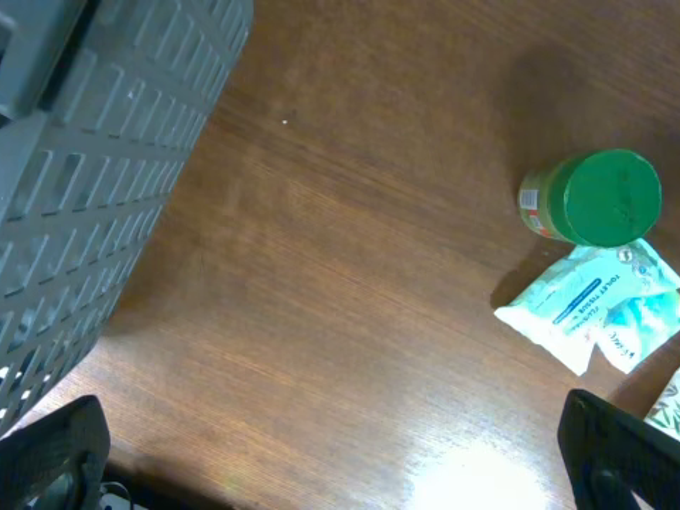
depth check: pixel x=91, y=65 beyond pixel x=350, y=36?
No.
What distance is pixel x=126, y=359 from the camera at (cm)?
40.5 centimetres, roughly.
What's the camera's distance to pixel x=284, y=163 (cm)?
It's 38.5 centimetres away.
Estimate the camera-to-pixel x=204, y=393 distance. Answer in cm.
It's roughly 41.0 centimetres from the lens.
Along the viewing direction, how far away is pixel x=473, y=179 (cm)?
Estimated at 38.7 centimetres.
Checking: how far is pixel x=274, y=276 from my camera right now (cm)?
39.6 centimetres from the camera.
